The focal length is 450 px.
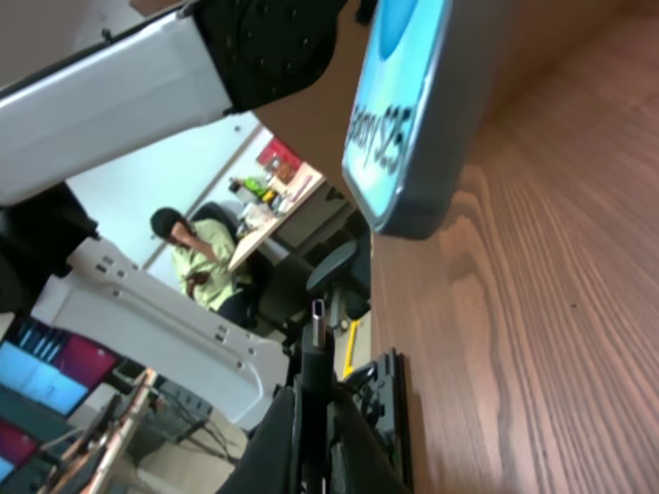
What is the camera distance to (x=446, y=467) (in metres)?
0.40

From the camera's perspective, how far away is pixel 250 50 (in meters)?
0.22

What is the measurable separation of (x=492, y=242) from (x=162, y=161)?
222.6 centimetres

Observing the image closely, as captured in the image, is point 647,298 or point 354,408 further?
point 647,298

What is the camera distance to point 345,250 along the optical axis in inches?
57.05

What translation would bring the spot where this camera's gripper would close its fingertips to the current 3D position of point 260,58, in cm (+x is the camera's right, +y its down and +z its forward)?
(-3.1, -12.8, 12.4)

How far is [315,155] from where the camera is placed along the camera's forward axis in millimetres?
813

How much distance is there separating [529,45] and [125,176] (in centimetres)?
230.0

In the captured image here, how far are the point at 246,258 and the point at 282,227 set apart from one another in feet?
0.90

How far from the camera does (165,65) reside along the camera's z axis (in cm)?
22.5

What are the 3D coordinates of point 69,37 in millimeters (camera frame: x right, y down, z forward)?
(-1268, -1021, 2112)

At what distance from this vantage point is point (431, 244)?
0.67 m

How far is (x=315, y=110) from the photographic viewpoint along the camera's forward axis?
759 mm

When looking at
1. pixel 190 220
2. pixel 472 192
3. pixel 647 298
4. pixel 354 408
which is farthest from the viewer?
pixel 190 220

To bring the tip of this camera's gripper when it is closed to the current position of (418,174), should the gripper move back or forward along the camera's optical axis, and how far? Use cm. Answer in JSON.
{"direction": "back", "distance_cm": 4.2}

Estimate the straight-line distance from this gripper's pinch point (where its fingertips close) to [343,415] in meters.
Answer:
0.02

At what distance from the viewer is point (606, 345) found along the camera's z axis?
0.36 metres

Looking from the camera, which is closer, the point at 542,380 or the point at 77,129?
the point at 77,129

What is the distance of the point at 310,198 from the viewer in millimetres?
2274

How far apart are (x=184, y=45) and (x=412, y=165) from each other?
8.12 inches

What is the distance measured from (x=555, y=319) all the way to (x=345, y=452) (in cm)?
40.3

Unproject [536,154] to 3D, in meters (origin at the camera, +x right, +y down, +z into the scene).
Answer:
(0.274, -0.123, 0.596)

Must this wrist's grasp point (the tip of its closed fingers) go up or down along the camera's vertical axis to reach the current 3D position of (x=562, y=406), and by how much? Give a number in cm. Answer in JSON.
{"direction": "down", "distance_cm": 9.1}

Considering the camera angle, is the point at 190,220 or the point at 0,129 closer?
the point at 0,129

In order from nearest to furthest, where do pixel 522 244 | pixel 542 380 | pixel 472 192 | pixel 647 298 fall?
pixel 647 298 → pixel 542 380 → pixel 522 244 → pixel 472 192

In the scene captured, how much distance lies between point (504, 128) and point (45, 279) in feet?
2.17

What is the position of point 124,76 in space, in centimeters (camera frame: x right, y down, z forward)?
(-10.8, -9.0, 22.9)
